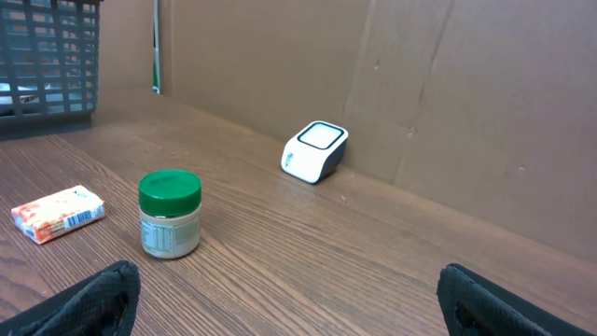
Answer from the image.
Q1. is the green lid located at <169, 187> more right than the gripper fingers
A. No
B. Yes
A1. A

Q2. From the wrist camera view, how far is the orange Kleenex tissue pack located at <62, 211> from the fingertips?
A. 13 cm
B. 19 cm
C. 38 cm
D. 27 cm
A2. C

Q3. Forward distance along the gripper's pointing direction, fingertips to the green lid located at <169, 187>?
A. 22 cm
B. 34 cm
C. 14 cm
D. 9 cm
A3. A

